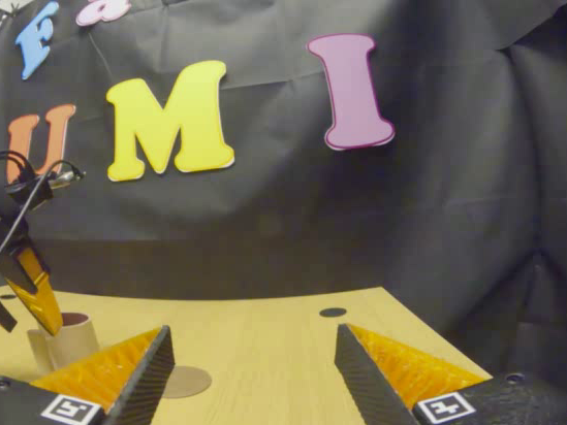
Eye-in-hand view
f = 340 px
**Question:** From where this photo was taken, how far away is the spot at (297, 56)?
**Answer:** Roughly 0.73 m.

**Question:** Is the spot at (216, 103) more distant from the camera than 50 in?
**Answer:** No.

